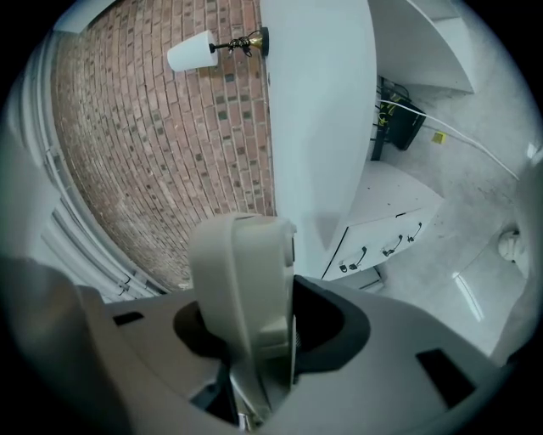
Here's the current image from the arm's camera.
### the point at <385, 177> or the point at <199, 179> nearer to camera
The point at <385, 177>.

### If I'm looking through this camera, how far away is the point at <354, 232>, in cm?
28.3 cm.

### how far away is the point at <373, 286> from the camera in this shot
In cm, please.
71.3 cm.

### Does the point at <300, 151> fall at a range of less than 20 cm from the camera? True or false?
False.

